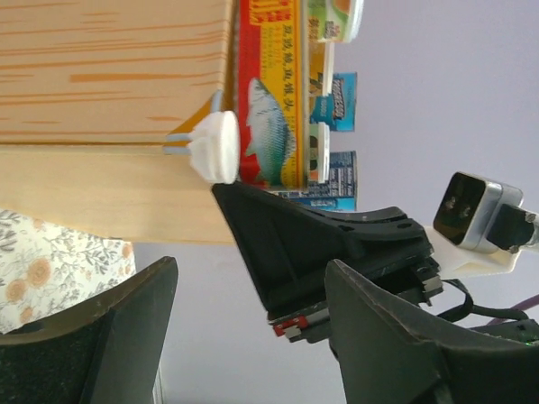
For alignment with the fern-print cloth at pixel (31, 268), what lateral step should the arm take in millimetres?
The left/right gap between the gripper fingers and the fern-print cloth measures 285 mm to the left.

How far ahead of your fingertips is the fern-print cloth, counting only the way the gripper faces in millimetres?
Moving straight along its axis, the tool tip reaches the level of the fern-print cloth after 160 mm.

